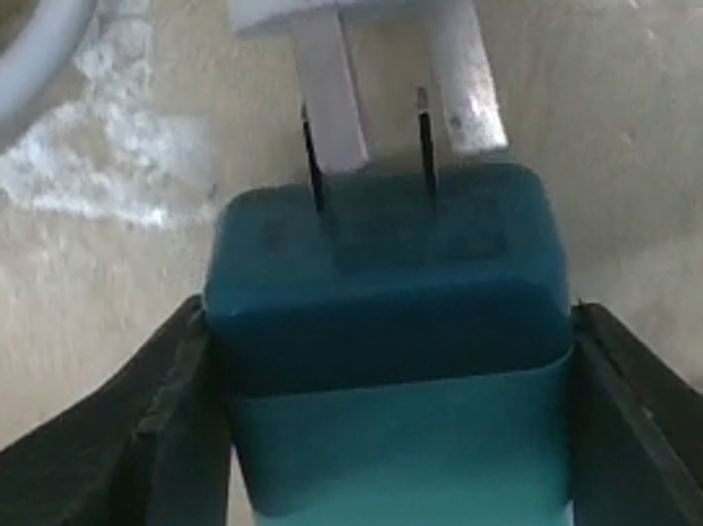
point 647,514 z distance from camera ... 96 millimeters
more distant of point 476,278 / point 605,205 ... point 605,205
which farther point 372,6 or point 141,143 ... point 141,143
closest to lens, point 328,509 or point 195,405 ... point 195,405
